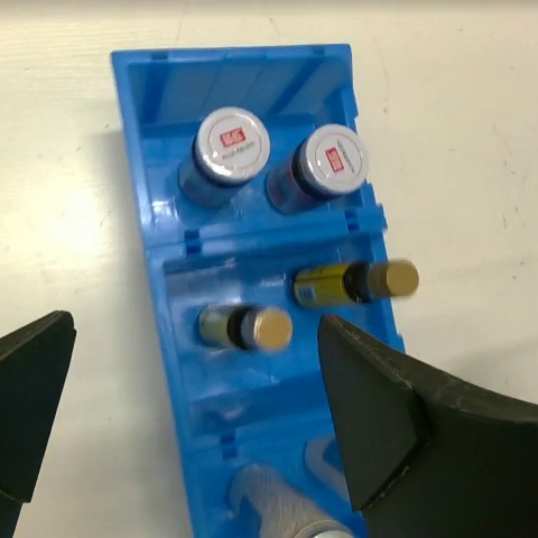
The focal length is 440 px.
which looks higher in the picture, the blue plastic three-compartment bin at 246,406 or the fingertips The fingertips.
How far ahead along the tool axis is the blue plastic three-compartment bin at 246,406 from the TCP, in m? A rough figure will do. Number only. 0.07
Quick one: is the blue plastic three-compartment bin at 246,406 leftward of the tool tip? Nope.
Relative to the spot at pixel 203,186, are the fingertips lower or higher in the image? Lower.
